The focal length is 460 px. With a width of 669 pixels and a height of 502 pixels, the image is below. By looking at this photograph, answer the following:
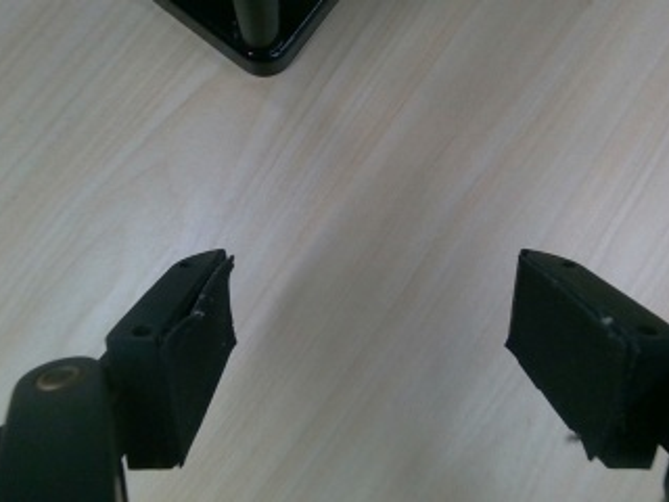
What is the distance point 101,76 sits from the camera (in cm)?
17.5

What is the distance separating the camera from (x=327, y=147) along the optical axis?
0.186 meters

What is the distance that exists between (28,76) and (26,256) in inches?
2.72

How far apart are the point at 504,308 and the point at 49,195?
0.619ft

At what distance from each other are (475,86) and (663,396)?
0.512 feet

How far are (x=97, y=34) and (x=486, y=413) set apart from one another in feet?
0.722

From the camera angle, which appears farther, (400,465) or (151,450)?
(400,465)

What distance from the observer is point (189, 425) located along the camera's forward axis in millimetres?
74

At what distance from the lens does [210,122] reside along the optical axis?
0.180 meters

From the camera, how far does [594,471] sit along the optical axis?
196mm

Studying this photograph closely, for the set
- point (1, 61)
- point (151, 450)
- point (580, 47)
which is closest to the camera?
point (151, 450)

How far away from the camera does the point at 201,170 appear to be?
0.179 m

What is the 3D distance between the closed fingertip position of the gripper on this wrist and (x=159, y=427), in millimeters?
60

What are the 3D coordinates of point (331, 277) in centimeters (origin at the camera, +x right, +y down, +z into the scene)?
(-0.1, 1.1, 18.5)

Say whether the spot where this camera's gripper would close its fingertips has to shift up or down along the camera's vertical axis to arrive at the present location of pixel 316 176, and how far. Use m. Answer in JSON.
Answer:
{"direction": "up", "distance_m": 0.038}

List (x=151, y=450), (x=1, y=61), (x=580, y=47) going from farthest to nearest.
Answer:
(x=580, y=47) → (x=1, y=61) → (x=151, y=450)

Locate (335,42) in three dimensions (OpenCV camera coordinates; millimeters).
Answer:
(0, -86, 187)

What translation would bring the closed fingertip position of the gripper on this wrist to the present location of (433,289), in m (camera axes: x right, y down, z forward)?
(0.033, 0.009, 0.076)

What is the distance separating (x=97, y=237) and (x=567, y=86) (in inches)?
8.14

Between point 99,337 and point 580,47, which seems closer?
point 99,337

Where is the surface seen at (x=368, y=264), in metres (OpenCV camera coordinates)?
(0.014, 0.006, 0.187)

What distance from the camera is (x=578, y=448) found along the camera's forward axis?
19.5 centimetres

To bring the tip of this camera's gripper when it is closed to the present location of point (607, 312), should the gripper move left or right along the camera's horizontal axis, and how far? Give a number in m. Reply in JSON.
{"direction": "right", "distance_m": 0.036}

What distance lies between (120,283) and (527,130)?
18.0cm

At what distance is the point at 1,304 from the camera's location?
0.553 ft

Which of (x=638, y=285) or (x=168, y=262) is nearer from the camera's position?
(x=168, y=262)

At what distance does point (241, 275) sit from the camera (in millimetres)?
180
